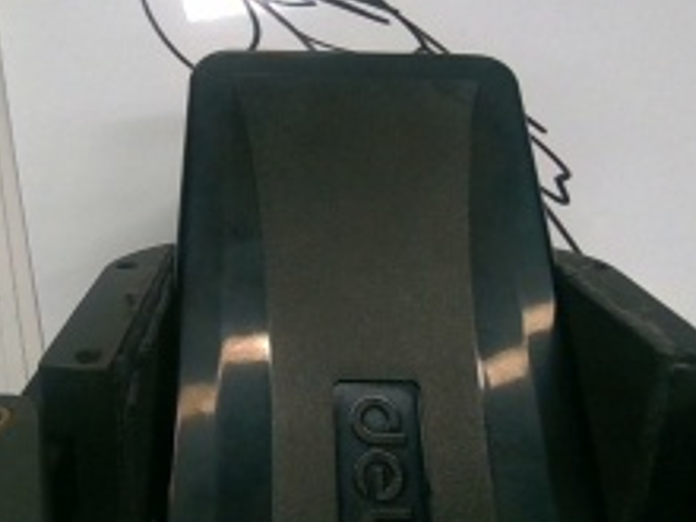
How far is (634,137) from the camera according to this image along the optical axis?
15.4 centimetres

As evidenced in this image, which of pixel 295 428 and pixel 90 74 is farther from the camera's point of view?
pixel 90 74

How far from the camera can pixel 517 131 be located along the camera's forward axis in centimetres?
10.2

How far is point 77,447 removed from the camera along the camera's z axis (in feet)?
0.22

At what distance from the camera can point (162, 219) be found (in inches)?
5.08

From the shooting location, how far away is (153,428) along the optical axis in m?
0.08

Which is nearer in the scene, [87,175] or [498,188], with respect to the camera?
[498,188]

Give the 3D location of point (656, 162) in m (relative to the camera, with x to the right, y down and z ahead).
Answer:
(0.064, -0.020, 0.151)

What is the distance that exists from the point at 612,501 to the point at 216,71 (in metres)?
0.08

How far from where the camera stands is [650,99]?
0.526 feet

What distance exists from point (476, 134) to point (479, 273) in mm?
22

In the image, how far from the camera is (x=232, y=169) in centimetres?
9.3

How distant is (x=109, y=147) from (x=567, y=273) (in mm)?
92

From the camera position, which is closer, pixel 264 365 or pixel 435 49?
pixel 264 365

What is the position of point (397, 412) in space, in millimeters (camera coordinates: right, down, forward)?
(5, 17, 79)

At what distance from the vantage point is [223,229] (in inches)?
3.49

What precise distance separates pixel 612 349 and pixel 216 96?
0.204 feet
